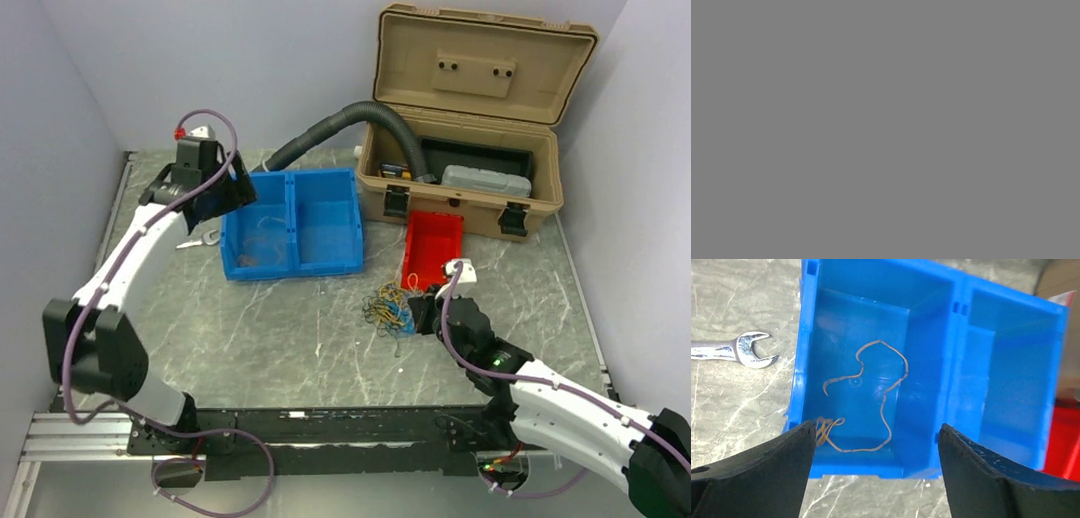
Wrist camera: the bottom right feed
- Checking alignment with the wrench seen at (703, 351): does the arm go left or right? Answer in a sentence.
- For alignment with the wrench seen at (703, 351), the direction of travel is left.
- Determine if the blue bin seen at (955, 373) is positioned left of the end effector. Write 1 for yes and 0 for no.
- 0
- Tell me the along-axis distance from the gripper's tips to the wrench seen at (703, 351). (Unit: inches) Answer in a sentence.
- The forward distance from the fingertips along the gripper's axis to the wrench seen at (703, 351) is 5.1 inches.
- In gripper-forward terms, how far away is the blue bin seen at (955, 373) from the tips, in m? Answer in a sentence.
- Counting only the direction the gripper points, the blue bin seen at (955, 373) is ahead of the jaw tips by 0.100 metres.
